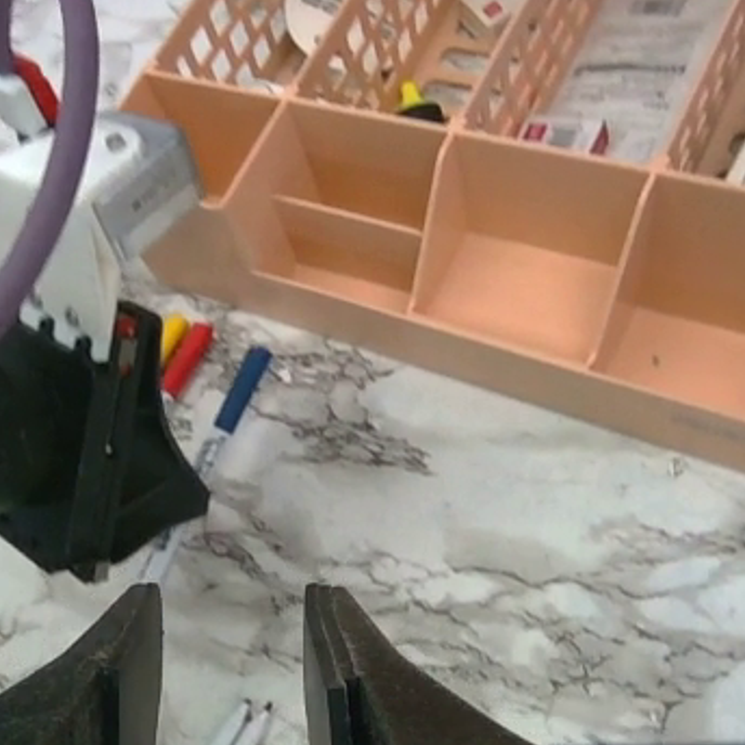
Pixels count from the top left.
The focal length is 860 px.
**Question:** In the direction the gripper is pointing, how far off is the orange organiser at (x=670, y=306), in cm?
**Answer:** Estimated 21.6cm.

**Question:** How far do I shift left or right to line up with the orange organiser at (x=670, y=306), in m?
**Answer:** Around 0.184m right.

